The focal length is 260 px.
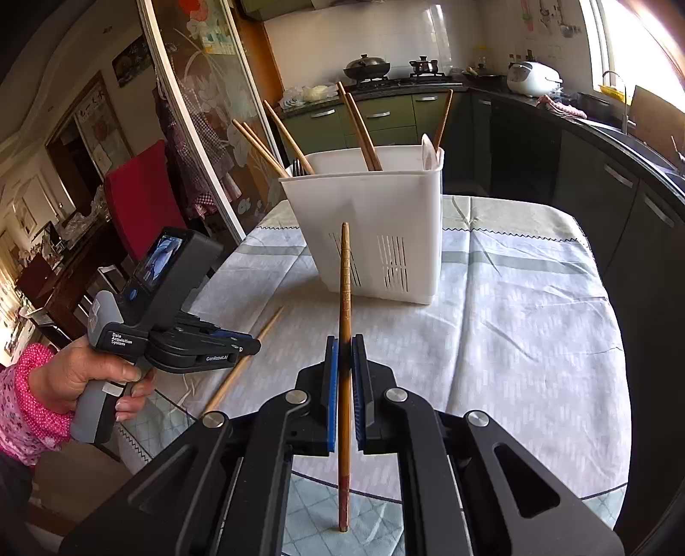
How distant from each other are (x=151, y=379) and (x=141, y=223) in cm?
91.7

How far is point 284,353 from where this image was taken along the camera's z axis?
28.0 centimetres

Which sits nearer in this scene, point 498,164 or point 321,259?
point 321,259

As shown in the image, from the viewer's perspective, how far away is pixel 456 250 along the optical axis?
0.33 metres

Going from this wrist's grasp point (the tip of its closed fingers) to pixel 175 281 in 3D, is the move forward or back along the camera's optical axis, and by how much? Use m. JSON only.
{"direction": "forward", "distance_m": 0.029}

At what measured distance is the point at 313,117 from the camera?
1.40 m

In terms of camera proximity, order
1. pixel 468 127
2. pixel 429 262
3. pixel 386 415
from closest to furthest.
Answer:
1. pixel 386 415
2. pixel 429 262
3. pixel 468 127

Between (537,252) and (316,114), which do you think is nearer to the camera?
(537,252)

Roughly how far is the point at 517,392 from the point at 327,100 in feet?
5.91

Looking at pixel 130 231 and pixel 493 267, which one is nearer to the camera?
pixel 493 267

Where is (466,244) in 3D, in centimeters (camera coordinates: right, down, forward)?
(17.2, -5.1, 32.8)

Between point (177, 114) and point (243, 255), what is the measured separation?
0.64 metres

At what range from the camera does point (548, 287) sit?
0.808 feet

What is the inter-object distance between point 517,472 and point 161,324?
20.5 centimetres

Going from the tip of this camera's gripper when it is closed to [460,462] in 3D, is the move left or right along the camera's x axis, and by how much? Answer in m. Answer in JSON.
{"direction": "right", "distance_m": 0.033}

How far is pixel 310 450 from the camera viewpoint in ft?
0.21

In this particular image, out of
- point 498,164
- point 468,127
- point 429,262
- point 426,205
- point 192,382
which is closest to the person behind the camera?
point 426,205

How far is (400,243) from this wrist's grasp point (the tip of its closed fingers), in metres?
0.13

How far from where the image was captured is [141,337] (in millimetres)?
139

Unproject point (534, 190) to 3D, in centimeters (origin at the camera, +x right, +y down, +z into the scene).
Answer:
(88.8, -42.2, 91.6)

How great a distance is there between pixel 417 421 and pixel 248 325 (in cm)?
29.3

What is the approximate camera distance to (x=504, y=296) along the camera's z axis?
25.8 centimetres

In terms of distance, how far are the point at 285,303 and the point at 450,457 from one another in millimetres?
294

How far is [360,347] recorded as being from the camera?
0.352 feet

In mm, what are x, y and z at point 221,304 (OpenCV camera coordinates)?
(-178, 33, 365)

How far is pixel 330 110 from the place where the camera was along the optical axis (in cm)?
136.8

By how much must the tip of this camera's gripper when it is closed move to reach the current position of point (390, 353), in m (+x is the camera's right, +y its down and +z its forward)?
(0.048, 0.033, 0.123)
